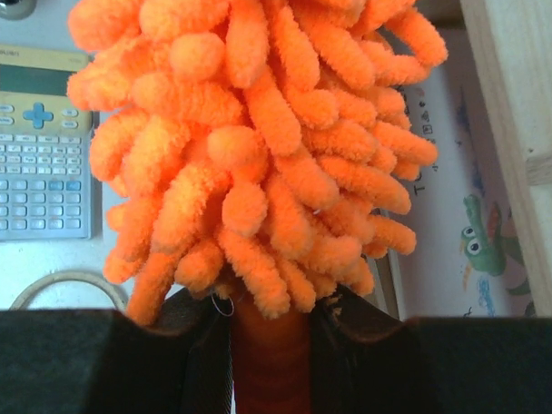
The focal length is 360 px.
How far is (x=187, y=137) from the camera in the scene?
7.6 cm

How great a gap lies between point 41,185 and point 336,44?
0.970 ft

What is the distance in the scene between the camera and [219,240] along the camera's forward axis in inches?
3.26

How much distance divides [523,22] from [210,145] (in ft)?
0.50

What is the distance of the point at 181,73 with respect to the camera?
2.73 inches

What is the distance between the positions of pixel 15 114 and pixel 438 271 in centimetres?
35.3

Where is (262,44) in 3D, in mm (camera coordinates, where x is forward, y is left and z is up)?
(72, 3, 32)

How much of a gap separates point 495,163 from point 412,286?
122 millimetres

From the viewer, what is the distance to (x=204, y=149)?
7.8 centimetres

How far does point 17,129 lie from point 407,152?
31.6 cm

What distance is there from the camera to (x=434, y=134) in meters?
0.27

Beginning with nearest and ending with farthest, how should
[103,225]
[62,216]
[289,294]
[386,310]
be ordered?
[289,294] → [386,310] → [62,216] → [103,225]

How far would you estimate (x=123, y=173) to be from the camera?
79mm

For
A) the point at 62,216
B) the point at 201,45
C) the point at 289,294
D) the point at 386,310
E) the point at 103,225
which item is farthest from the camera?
the point at 103,225

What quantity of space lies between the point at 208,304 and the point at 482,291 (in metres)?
0.25

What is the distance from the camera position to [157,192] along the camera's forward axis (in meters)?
0.08

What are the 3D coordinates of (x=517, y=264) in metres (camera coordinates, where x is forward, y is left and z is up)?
(0.281, -0.190, -0.046)

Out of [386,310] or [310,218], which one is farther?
[386,310]

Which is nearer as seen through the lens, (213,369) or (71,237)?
(213,369)

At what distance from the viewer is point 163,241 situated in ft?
0.25

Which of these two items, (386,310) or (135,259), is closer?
(135,259)

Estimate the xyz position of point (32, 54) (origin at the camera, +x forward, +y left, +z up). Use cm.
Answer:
(30.0, 20.4, 12.8)

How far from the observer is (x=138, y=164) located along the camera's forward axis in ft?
0.24
